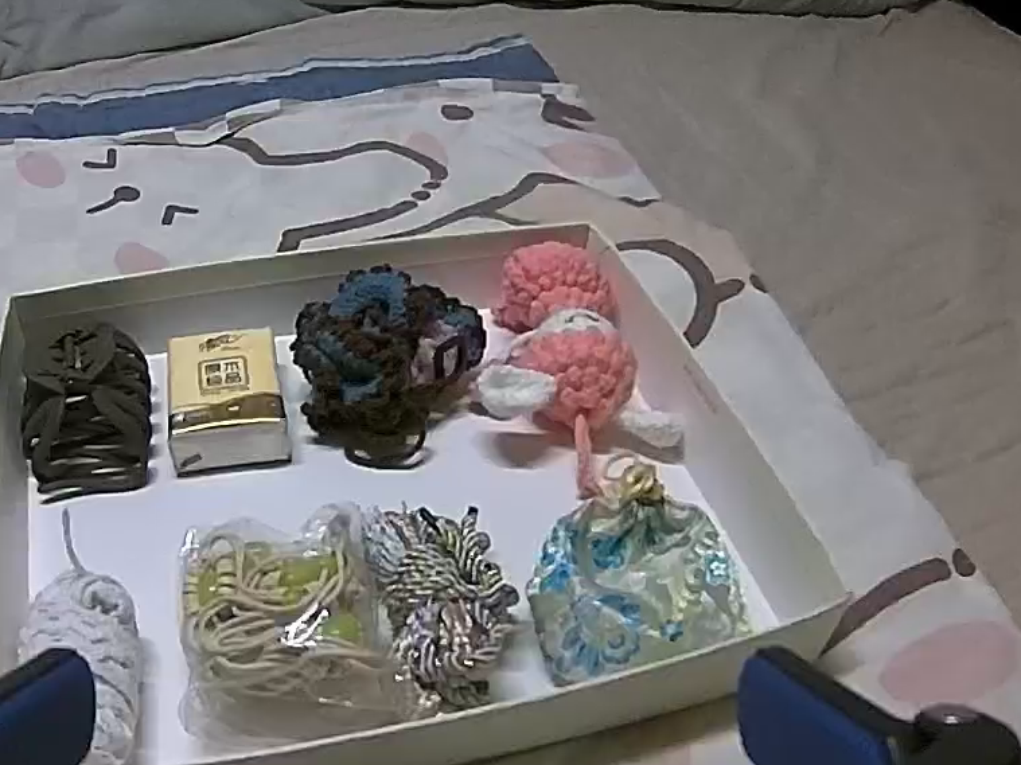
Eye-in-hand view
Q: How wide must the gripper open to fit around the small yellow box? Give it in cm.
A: roughly 5.4 cm
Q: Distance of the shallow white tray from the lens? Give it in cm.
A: roughly 46.8 cm
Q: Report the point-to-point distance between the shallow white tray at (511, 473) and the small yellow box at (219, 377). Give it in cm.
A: roughly 14.5 cm
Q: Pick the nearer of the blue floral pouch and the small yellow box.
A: the blue floral pouch
